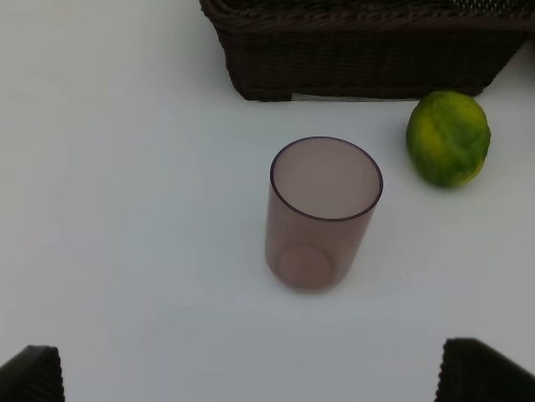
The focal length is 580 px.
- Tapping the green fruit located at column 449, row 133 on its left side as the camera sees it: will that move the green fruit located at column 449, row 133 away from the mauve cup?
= yes
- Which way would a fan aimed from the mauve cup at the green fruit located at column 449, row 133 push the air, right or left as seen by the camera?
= right
